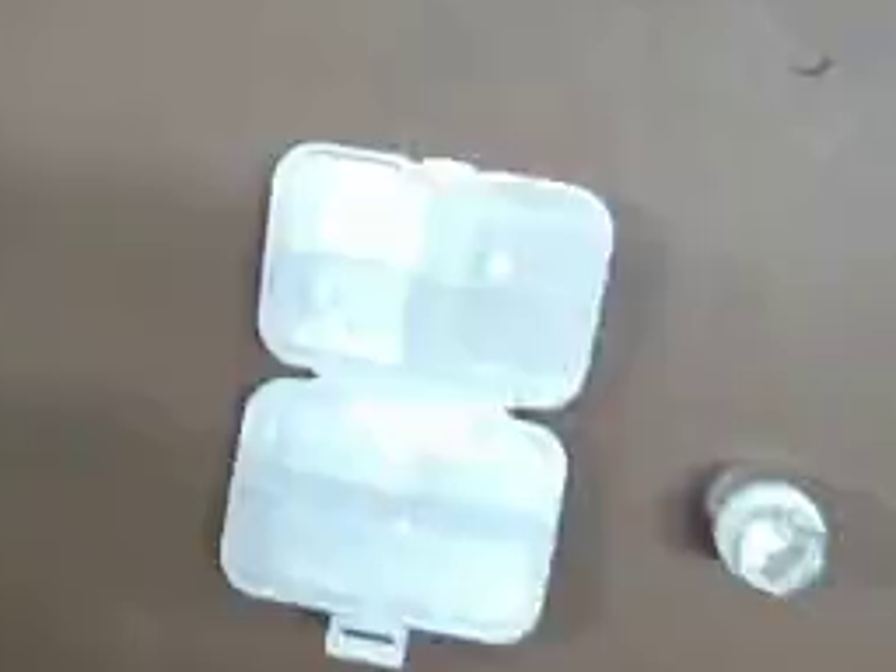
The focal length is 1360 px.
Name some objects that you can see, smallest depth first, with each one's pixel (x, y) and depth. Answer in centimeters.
- small glass vial: [768, 533]; 41.8 cm
- white plastic container: [393, 491]; 46.0 cm

